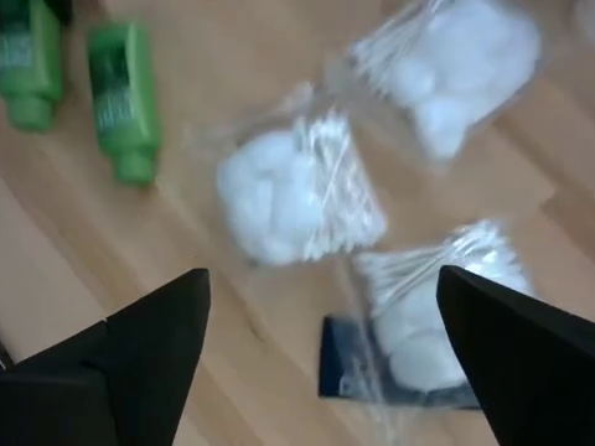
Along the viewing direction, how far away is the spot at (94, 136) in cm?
26.1 cm
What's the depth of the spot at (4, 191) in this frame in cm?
26.4 cm
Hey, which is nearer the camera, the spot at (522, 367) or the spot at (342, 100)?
the spot at (522, 367)
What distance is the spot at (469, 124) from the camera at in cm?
22.2 cm
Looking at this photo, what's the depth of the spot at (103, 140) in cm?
23.9 cm
